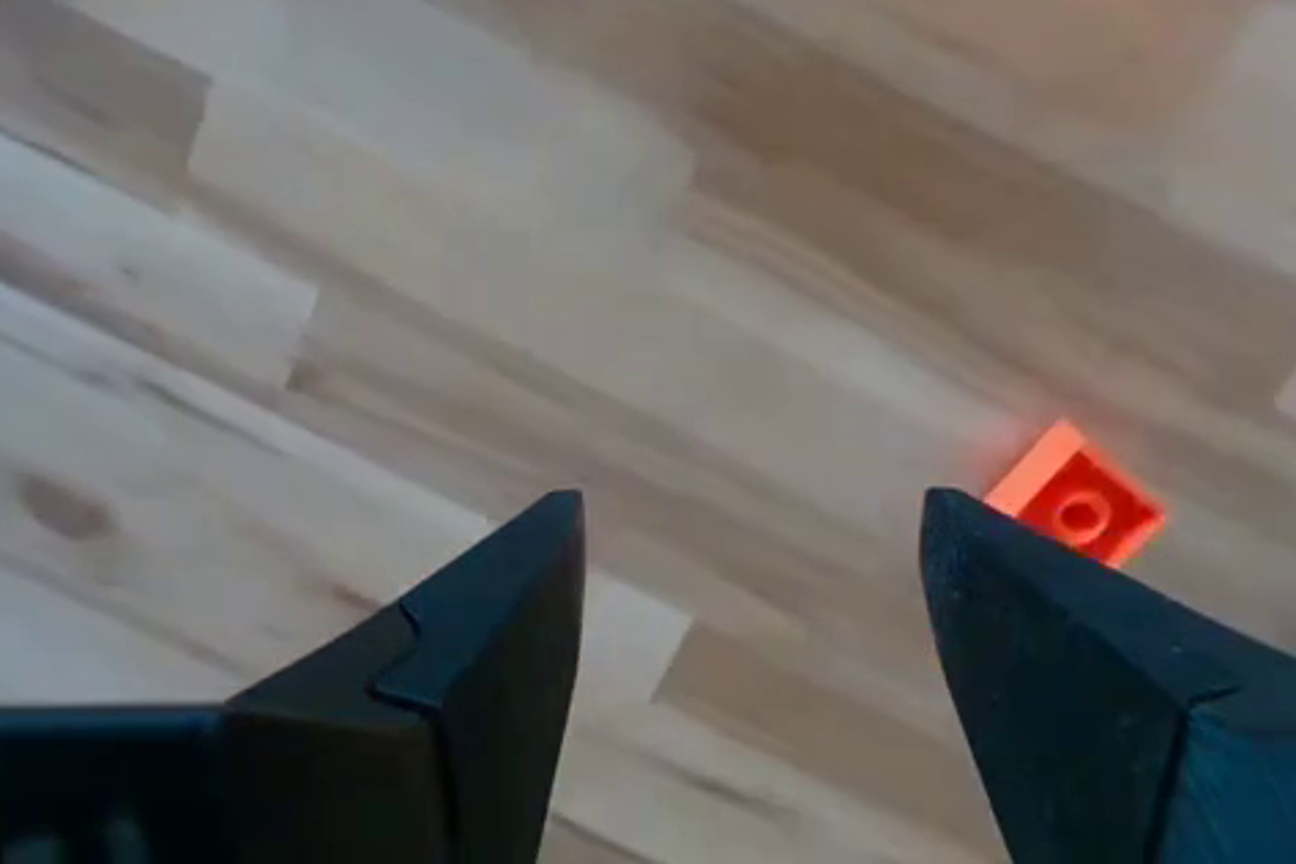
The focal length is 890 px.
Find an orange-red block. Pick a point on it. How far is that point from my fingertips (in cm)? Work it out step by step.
Where the fingertips would meet: pixel (765, 527), depth: about 10.9 cm
Orange-red block: pixel (1073, 493), depth: about 23.1 cm
Ahead = object depth - fingertip depth = 23.1 - 10.9 = 12.2 cm
Right of the fingertips: about 9.2 cm
Down from the fingertips: about 1.2 cm
Total distance = sqrt(ahead^2 + right^2 + down^2) = sqrt(12.2^2 + 9.2^2 + 1.2^2) = 15.3 cm
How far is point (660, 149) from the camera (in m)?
0.244
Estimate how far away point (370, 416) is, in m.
0.271
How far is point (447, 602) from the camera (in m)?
0.074
